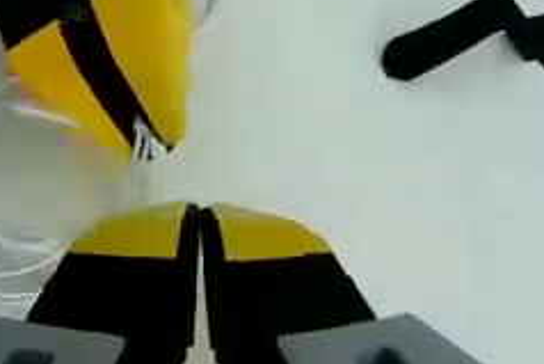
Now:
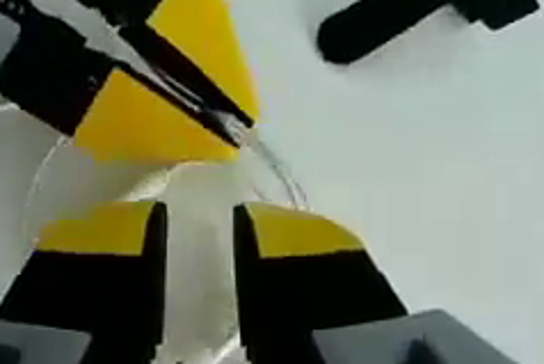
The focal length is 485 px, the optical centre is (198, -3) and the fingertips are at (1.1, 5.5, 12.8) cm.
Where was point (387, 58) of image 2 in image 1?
[442, 81]
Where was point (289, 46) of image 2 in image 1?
[354, 58]
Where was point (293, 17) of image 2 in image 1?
[362, 37]
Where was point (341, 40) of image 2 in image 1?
[403, 58]
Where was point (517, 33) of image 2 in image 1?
out of view
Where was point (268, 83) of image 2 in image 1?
[331, 87]
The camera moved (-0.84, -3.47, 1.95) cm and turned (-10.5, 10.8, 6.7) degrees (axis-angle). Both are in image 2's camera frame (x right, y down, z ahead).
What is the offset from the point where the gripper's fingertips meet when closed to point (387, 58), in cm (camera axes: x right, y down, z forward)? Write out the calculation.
Same point in image 1: (442, 81)
Lens distortion: large, but it has little effect on this depth
Corrected for the turn = (442, 81) rotated by (10.5, -10.8, -6.7) degrees = (337, -33)
Parallax in y = -33 - 58 = -91 px
Pixels from centre = -33 - (-3) = -30 px
Depth = (focal length · move down - pixels from centre · move ahead) / parallax = (485 · (-3.47) - (-30) · 1.95) / (-91) = (-1682.95 - (-58.5)) / (-91) = -1624.45 / (-91) = 17.9 cm
Right of the camera ≈ 7.3 cm
Down from the camera ≈ 2.4 cm
Offset = (right, down, depth) - fingertips = (7.3, 2.4, 17.9) - (1.1, 5.5, 12.8) = (6.2, -3.1, 5.1) cm
If I closed now, would that point be between the fingertips? no
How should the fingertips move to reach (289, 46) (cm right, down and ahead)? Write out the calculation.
Same point in image 1: (354, 58)
Lens distortion: small
Corrected for the turn = (354, 58) rotated by (10.5, -10.8, -6.7) degrees = (258, -45)
Parallax in y = -45 - 46 = -91 px
Pixels from centre = -45 - (-3) = -42 px
Depth = (focal length · move down - pixels from centre · move ahead) / parallax = (485 · (-3.47) - (-42) · 1.95) / (-91) = (-1682.95 - (-81.9)) / (-91) = -1601.05 / (-91) = 17.6 cm
Right of the camera = (x - centre x) · depth / focal length = (289 - 198) · 17.6 / 485 = 3.3 cm
Down from the camera = (y - centre y) · depth / focal length = (46 - (-3)) · 17.6 / 485 = 1.8 cm
Offset = (right, down, depth) - fingertips = (3.3, 1.8, 17.6) - (1.1, 5.5, 12.8) = (2.2, -3.7, 4.8) cm
If I closed now, would that point be between the fingertips? no
